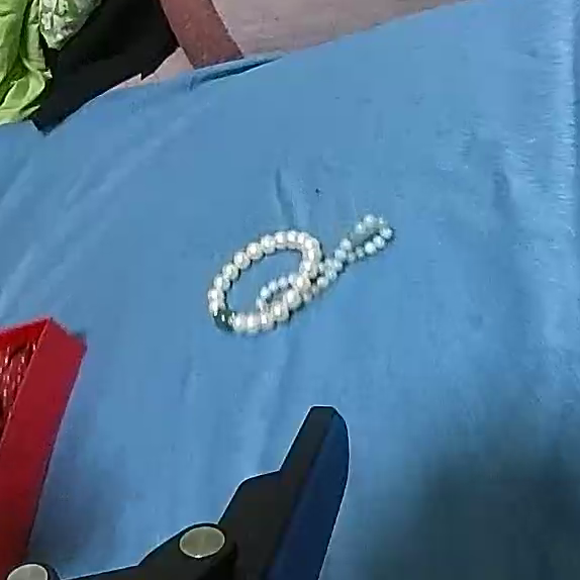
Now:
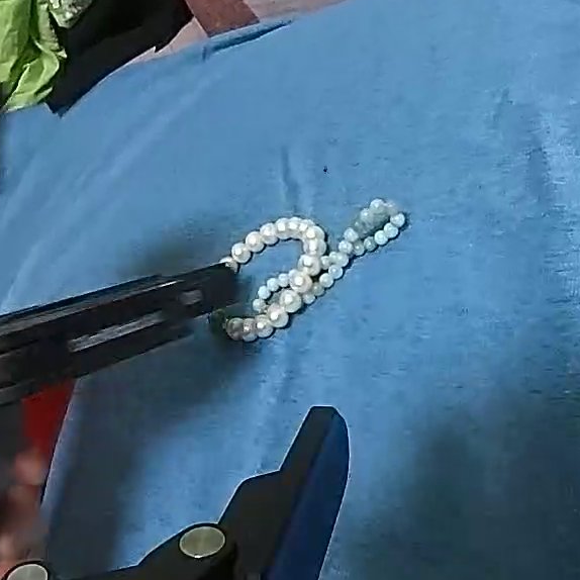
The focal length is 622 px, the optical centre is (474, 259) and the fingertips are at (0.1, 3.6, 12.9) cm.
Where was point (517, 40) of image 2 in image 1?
[484, 85]
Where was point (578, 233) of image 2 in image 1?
[536, 245]
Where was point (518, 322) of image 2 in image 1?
[486, 324]
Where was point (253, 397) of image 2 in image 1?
[250, 394]
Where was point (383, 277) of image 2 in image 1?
[372, 282]
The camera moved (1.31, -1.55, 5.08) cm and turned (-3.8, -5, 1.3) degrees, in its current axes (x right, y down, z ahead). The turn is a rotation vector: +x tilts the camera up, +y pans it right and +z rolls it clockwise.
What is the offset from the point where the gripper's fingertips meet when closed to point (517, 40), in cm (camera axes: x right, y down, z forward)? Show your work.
Match in image 1: (484, 85)
Lens distortion: too large to triangulate
Estimated depth ≈ 29.5 cm
Right of the camera ≈ 2.2 cm
Down from the camera ≈ -10.9 cm
From the fingertips = (right, down, depth) − fingertips = (2.2, -10.9, 29.5) − (0.1, 3.6, 12.9) = (2.1, -14.5, 16.6) cm
Is that point where the fingertips would close? no
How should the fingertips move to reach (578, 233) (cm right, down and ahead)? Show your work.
Match in image 1: (536, 245)
Lens distortion: small
Corrected for the turn = (536, 245) rotated by (3.8, 5, -1.3) degrees = (591, 201)
Disparity in y = 201 − 233 = -32 px
Pixels from centre = 201 − 259 = -58 px
Depth = (focal length × move down − pixels from centre × move ahead) ÷ disparity = (622 × (-1.55) − (-58) × 5.08) ÷ (-32) = (-964.1 − (-294.64)) ÷ (-32) = -669.46 ÷ (-32) = 20.9 cm
Right of the camera = (x − centre x) × depth ÷ focal length = (578 − 474) × 20.9 ÷ 622 = 3.5 cm
Down from the camera = (y − centre y) × depth ÷ focal length = (233 − 259) × 20.9 ÷ 622 = -0.9 cm
From the fingertips = (right, down, depth) − fingertips = (3.5, -0.9, 20.9) − (0.1, 3.6, 12.9) = (3.4, -4.5, 8.0) cm
Is that point where the fingertips would close? no
